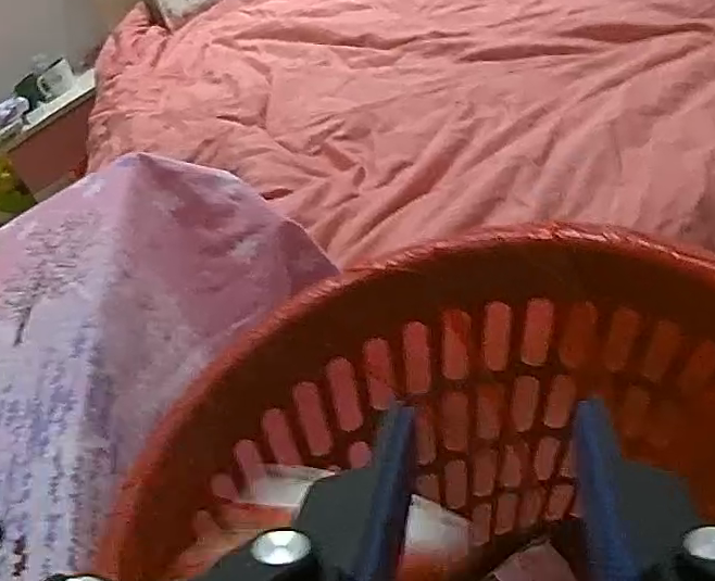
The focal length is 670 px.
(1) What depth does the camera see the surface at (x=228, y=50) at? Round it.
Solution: The surface at (x=228, y=50) sits about 1.49 m away.
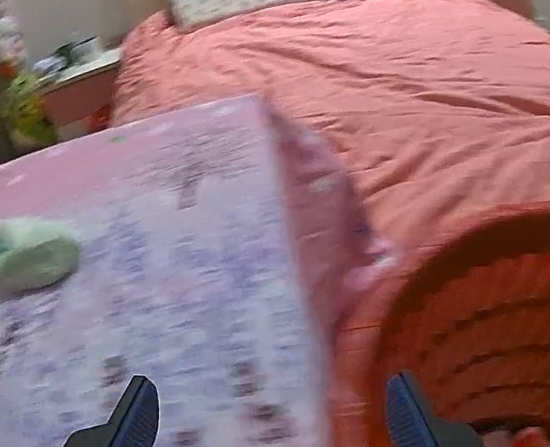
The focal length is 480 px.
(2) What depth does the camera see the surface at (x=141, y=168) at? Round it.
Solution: The surface at (x=141, y=168) sits about 0.39 m away.
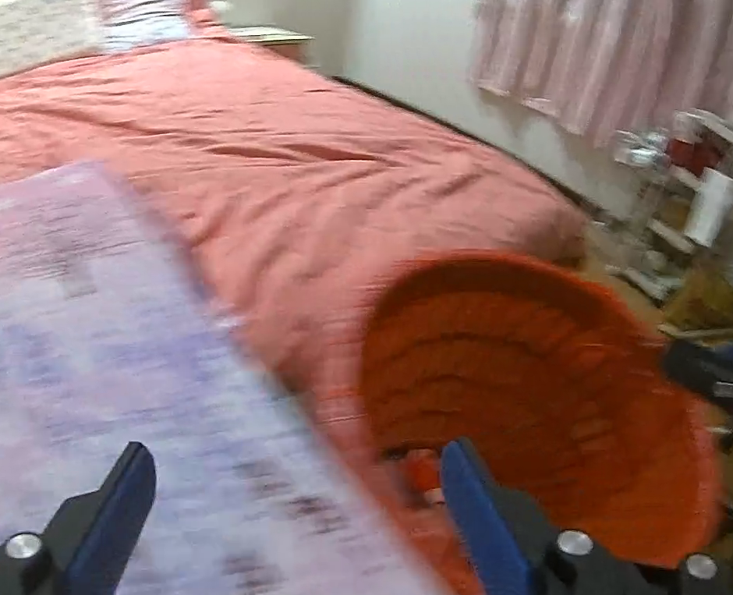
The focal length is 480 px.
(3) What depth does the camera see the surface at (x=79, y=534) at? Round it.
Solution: The surface at (x=79, y=534) sits about 0.07 m away.
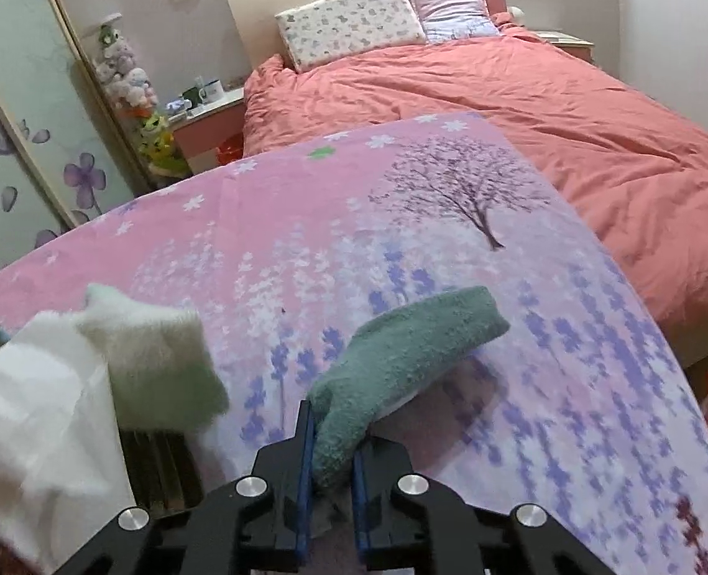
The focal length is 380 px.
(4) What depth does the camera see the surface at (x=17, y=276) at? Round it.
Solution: The surface at (x=17, y=276) sits about 0.31 m away.
